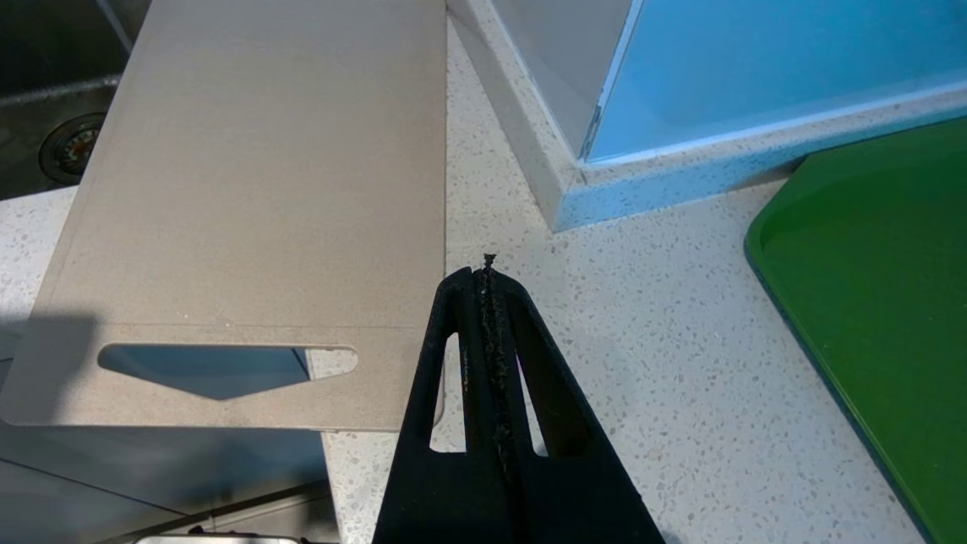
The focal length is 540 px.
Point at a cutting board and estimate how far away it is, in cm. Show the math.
Position in the image: (257, 211)
Edges: (70, 209), (444, 217)
Apparent size = sqrt((444 - 70)^2 + (217 - 209)^2) = 374 px
Real size ≈ 25.4 cm
Distance = focal length * real size / apparent size = 540 * 25.4 / 374 = 36.7 cm
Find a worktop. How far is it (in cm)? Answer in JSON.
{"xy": [647, 380], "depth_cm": 30.5}
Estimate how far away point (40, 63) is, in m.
0.678
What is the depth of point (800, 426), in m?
0.290
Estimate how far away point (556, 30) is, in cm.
29.9
